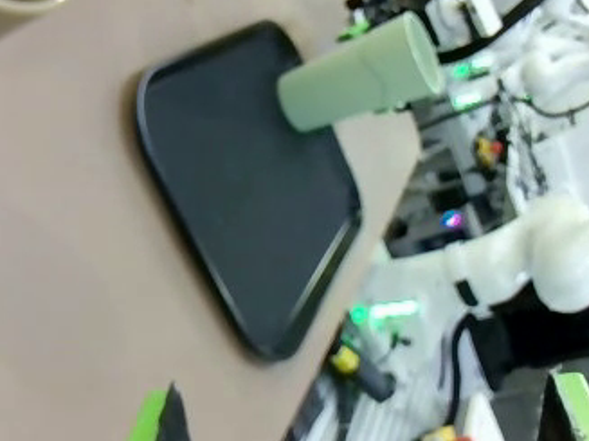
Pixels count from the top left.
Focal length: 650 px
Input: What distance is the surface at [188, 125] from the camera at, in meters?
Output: approximately 0.531 meters
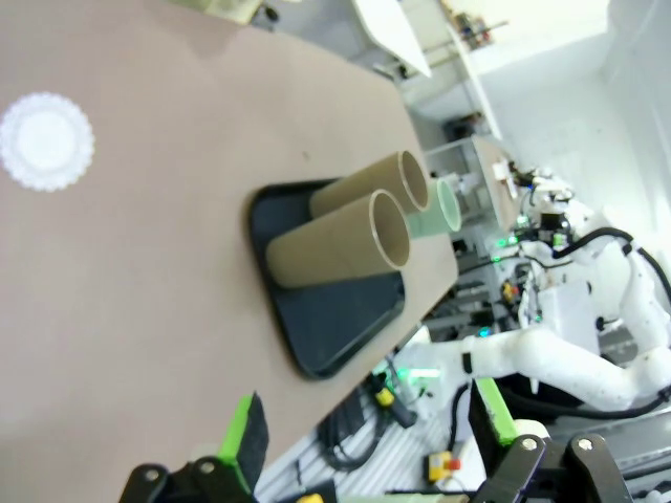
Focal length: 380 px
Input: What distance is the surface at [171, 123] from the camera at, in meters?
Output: approximately 0.386 meters
